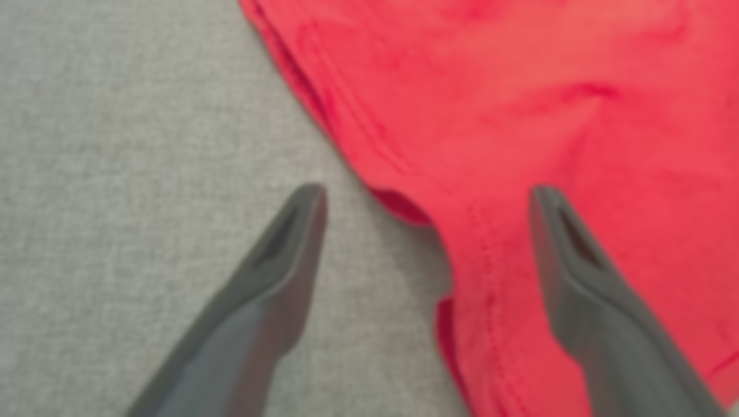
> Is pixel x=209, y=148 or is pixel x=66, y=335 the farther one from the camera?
Pixel x=209, y=148
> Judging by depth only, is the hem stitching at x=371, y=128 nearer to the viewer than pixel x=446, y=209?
No
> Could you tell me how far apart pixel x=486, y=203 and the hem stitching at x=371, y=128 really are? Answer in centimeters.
5.0 cm
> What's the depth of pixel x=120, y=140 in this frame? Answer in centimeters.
17.2 cm
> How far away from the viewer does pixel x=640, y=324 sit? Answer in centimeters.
7.0 cm
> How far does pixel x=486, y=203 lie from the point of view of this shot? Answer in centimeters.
15.3 cm
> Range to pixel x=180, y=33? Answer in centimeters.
20.9 cm
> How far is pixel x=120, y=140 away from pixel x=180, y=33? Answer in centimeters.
6.2 cm
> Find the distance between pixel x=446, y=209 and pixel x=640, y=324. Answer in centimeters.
8.1 cm
